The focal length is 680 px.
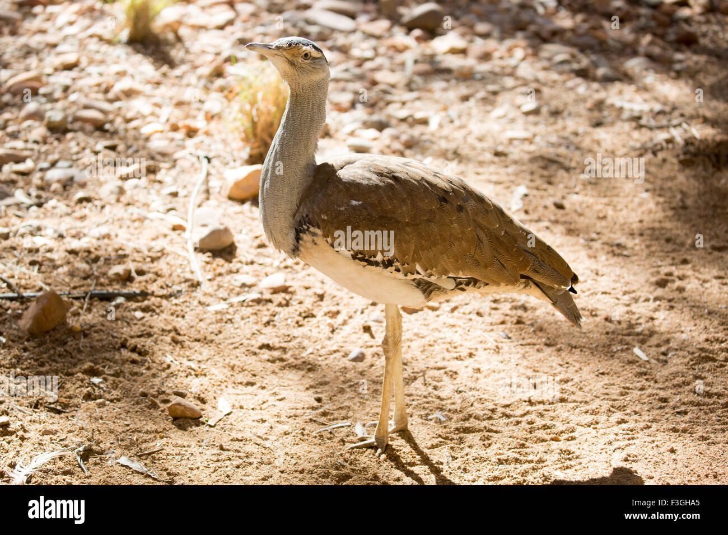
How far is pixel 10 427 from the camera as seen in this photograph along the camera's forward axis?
3.56 metres

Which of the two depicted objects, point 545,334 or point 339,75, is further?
point 339,75

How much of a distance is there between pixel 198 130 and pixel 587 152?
148 inches

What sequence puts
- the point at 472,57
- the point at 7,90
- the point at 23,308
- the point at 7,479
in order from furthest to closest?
the point at 472,57 → the point at 7,90 → the point at 23,308 → the point at 7,479

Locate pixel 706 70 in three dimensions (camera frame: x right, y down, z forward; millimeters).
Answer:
(3976, -2292, 7867)

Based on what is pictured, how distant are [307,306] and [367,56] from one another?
394cm

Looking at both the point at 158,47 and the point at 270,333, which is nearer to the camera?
the point at 270,333

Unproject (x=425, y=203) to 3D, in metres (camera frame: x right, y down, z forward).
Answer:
(0.31, -0.32, 3.46)

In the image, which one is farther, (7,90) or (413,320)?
(7,90)

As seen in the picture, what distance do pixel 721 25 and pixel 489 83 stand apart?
369 cm

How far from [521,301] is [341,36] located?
446 centimetres

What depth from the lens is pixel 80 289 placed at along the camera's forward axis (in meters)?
4.64

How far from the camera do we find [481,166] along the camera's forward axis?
631cm

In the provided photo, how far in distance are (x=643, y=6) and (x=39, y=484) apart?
29.7 ft

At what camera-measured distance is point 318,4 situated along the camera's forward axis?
27.8ft

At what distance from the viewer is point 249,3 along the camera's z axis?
845cm

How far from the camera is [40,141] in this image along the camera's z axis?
20.0ft

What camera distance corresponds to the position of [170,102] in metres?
6.80

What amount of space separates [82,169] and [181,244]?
1359 mm

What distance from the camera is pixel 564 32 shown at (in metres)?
8.42

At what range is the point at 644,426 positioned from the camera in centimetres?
386

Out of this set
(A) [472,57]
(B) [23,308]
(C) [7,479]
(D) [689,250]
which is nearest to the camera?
(C) [7,479]

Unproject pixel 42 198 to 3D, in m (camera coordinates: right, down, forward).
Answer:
(-2.62, -0.56, 5.51)
